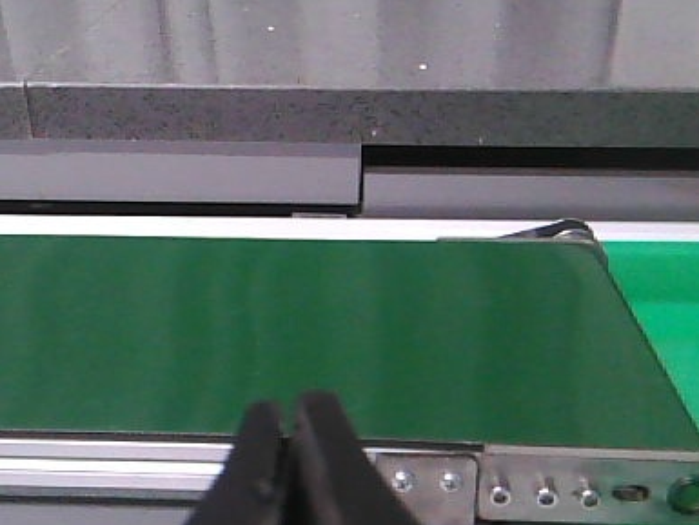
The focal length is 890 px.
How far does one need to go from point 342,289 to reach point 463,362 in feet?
0.233

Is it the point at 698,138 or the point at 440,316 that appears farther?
the point at 698,138

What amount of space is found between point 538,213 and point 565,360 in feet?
0.961

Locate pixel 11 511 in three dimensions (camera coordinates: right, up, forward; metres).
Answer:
(-0.140, -0.103, 0.369)

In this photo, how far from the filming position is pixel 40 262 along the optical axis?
1.339ft

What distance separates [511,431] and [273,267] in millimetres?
143

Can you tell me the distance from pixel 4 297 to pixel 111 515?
0.104 metres

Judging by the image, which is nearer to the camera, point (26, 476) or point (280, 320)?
point (26, 476)

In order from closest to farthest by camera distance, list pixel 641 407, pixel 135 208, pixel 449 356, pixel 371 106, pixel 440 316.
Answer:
pixel 641 407 → pixel 449 356 → pixel 440 316 → pixel 371 106 → pixel 135 208

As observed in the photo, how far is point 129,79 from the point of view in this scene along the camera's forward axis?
58.8 cm

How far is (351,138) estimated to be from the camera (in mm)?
591

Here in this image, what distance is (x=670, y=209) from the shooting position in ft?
2.058

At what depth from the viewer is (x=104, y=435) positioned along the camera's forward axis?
30.3cm

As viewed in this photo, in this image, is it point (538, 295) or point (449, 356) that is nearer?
point (449, 356)

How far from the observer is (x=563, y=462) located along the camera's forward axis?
0.300 meters

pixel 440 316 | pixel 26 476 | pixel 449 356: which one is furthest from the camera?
pixel 440 316

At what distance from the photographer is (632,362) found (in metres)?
0.351

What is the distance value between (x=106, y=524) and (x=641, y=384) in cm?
21.6

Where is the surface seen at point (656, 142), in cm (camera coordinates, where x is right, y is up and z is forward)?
(19.7, 7.8, 59.2)

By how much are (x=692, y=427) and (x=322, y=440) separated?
0.249m

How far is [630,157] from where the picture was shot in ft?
2.033

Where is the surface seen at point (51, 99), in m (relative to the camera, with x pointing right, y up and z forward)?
(-0.196, 0.107, 0.573)

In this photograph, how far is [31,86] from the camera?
56.9 cm
